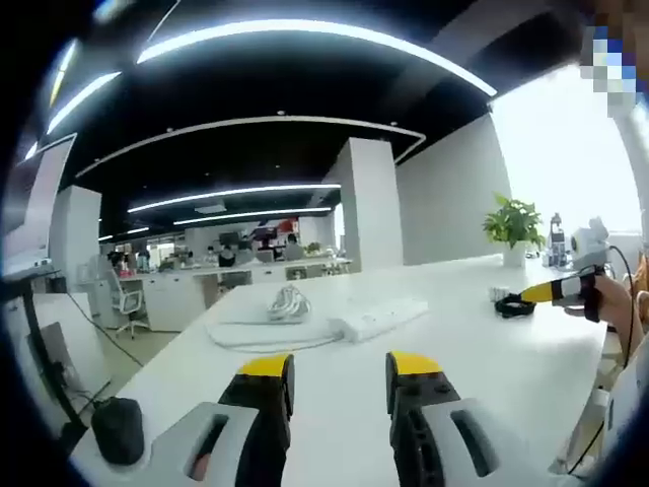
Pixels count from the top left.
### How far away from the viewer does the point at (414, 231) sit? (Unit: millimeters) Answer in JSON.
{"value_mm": 3610}

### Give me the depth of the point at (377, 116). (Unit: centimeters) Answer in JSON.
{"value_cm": 246.0}

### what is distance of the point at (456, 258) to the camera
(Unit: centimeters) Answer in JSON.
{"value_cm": 270.5}

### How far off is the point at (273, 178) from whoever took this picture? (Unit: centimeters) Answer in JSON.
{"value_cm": 405.6}

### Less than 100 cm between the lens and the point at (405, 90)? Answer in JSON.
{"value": false}

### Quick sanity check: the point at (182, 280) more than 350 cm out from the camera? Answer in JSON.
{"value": false}

